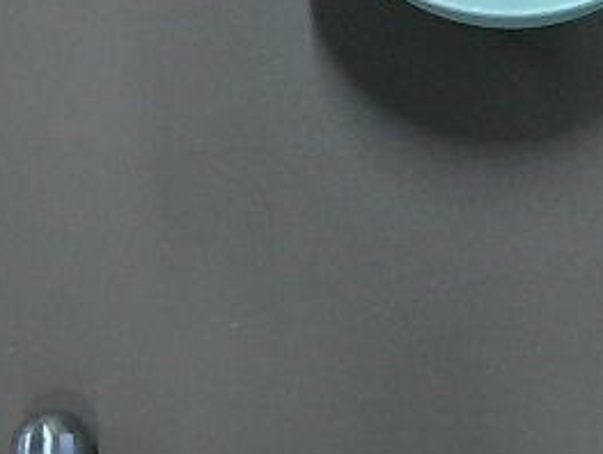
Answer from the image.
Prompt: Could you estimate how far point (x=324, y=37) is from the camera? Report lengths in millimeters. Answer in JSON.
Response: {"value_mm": 365}

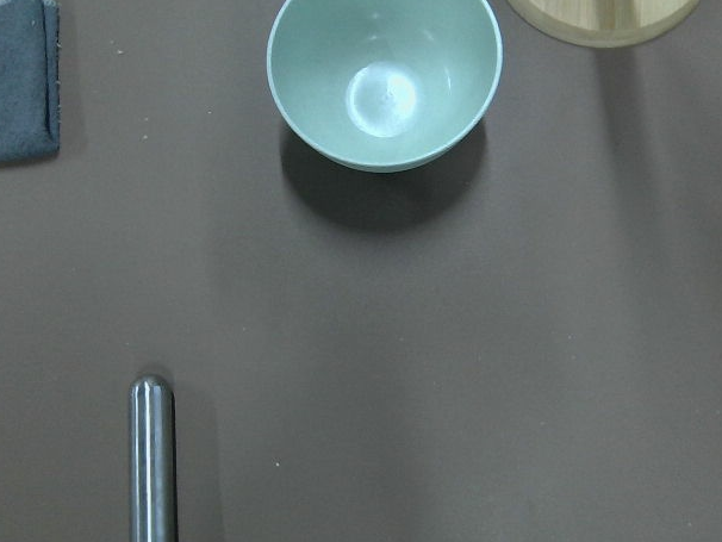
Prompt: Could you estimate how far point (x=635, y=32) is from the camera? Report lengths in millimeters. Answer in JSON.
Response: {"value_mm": 355}

